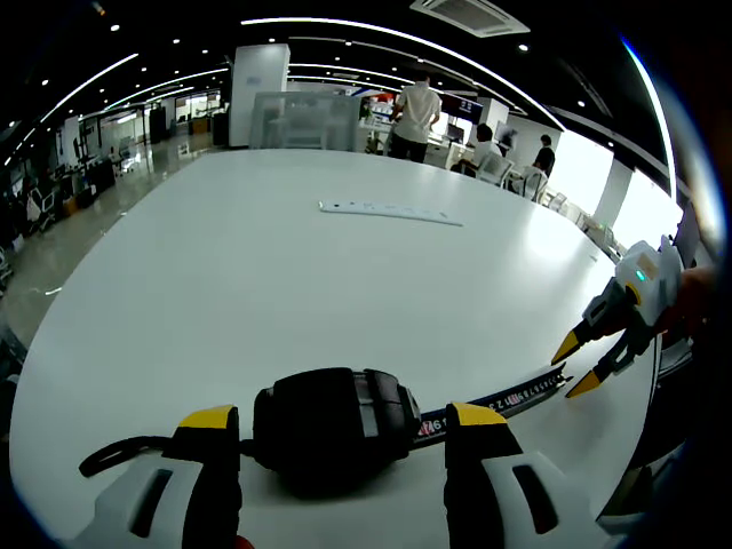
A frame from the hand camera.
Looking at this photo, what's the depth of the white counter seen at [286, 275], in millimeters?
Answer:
approximately 261 mm
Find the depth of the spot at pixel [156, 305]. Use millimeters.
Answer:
approximately 194 mm
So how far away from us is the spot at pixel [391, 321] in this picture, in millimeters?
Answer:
approximately 235 mm
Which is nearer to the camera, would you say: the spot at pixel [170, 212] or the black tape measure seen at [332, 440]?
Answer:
the black tape measure seen at [332, 440]
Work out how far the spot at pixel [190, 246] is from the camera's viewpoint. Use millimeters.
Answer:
approximately 273 mm
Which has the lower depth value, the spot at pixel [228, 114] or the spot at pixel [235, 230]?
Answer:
the spot at pixel [235, 230]
